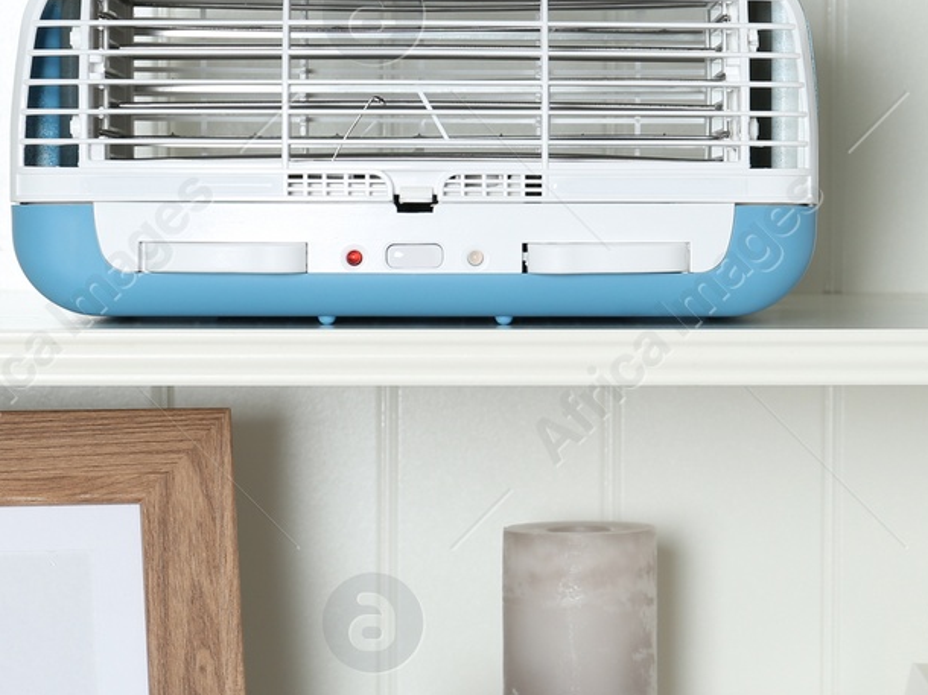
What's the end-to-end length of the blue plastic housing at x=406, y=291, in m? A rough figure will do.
It comes to about 0.26 meters.

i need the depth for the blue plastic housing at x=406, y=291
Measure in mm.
It's roughly 1053 millimeters from the lens.

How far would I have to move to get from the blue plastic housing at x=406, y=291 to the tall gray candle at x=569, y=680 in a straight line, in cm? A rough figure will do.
approx 18 centimeters

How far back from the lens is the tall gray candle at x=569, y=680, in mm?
Roughly 1158 millimeters.

